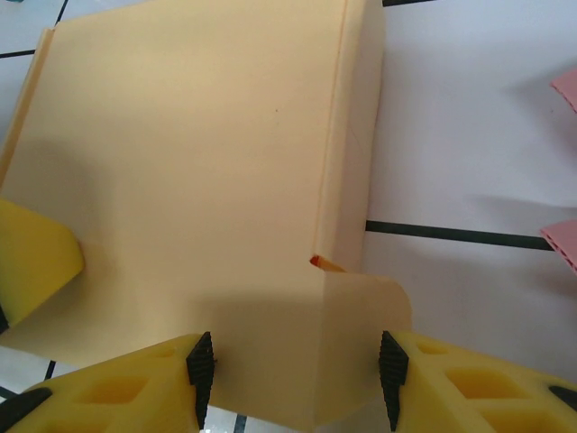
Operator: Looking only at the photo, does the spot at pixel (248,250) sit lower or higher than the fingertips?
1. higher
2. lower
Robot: 1
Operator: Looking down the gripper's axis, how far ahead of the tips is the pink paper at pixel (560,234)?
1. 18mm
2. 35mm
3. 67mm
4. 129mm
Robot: 1
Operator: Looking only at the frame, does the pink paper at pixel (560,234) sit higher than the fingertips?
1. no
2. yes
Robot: 2
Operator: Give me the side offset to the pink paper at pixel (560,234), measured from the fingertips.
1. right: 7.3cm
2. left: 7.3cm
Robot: 1
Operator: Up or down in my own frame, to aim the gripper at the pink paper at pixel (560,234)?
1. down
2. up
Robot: 2
